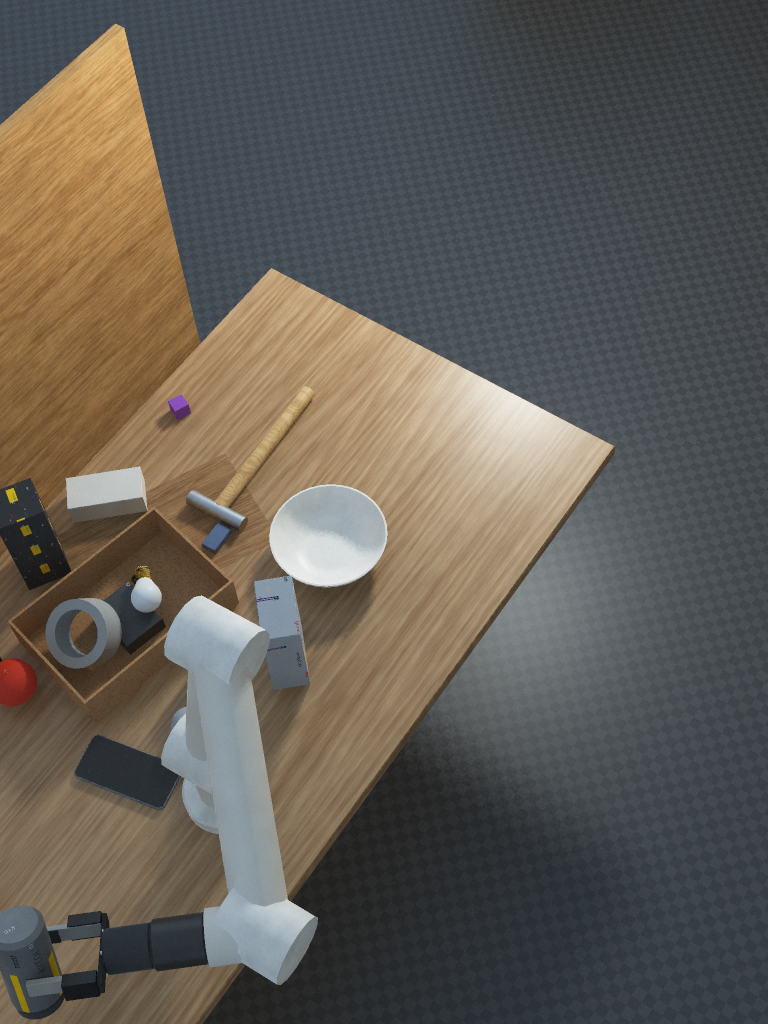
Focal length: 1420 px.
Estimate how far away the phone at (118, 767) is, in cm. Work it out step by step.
Actual span ≈ 15.5 cm
Opposite edges: (83, 754), (173, 789)
Apparent span = √((173 − 83)² + (789 − 754)²) = 97 px
Distance from the camera = focal length × actual span ÷ apparent span = 1420 × 15.5 ÷ 97 = 226.9 cm
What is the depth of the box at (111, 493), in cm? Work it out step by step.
Actual span ≈ 13.1 cm
Opposite edges: (67, 501), (144, 488)
Apparent span = √((144 − 67)² + (501 − 488)²) = 78 px
Distance from the camera = focal length × actual span ÷ apparent span = 1420 × 13.1 ÷ 78 = 238.5 cm
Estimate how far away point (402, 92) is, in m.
3.835
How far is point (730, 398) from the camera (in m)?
3.265
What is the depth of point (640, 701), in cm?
288.2
